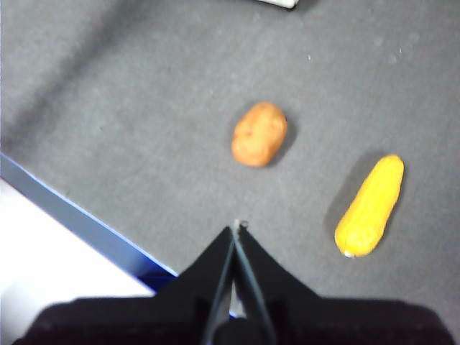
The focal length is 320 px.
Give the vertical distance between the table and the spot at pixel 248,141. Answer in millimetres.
approximately 52 mm

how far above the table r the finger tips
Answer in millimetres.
approximately 276 mm

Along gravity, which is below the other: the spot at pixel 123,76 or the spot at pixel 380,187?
the spot at pixel 123,76

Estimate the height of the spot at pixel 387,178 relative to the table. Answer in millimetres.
approximately 39 mm

